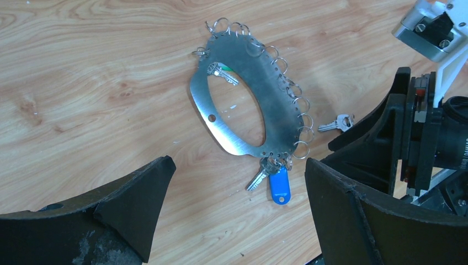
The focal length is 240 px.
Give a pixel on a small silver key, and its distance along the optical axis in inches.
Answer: (256, 179), 11.1 inches
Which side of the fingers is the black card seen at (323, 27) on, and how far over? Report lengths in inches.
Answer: not in the image
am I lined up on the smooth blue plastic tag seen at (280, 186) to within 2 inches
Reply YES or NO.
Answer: NO
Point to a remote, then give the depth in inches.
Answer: not found
